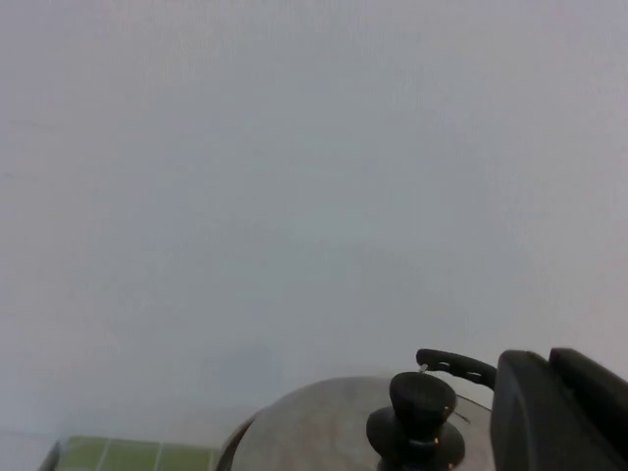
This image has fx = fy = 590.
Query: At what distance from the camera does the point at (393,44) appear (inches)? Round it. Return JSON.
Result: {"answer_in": 18}
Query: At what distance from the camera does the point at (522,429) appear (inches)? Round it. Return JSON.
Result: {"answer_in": 4}
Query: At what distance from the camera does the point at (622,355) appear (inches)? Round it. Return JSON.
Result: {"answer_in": 23}
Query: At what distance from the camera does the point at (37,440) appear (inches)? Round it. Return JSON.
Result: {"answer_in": 23}
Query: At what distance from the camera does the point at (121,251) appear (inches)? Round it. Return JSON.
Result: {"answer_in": 21}
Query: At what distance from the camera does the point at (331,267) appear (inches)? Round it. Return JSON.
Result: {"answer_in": 21}
